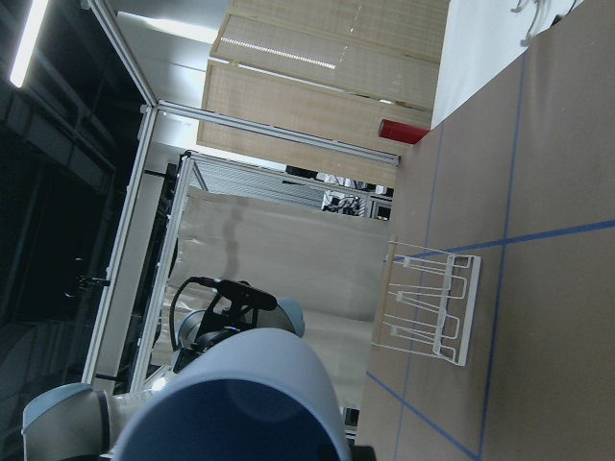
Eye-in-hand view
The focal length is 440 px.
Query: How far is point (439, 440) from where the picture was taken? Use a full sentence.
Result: From where the picture was taken, point (439, 440) is about 940 millimetres away.
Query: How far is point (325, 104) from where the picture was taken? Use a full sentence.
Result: From where the picture was taken, point (325, 104) is about 2089 millimetres away.
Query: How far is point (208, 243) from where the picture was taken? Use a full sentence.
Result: From where the picture was taken, point (208, 243) is about 2166 millimetres away.
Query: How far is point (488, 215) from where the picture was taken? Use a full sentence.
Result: From where the picture was taken, point (488, 215) is about 921 millimetres away.
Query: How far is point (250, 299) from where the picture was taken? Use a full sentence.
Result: From where the picture was taken, point (250, 299) is about 607 millimetres away.
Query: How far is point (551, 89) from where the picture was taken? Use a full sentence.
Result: From where the picture was taken, point (551, 89) is about 783 millimetres away.
